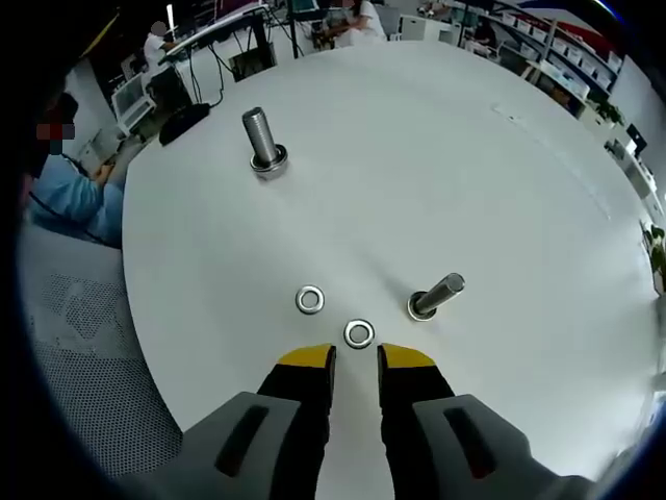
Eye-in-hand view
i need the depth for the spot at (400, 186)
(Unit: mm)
roughly 181 mm

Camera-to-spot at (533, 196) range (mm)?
roughly 179 mm

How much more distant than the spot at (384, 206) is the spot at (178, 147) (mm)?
roughly 71 mm

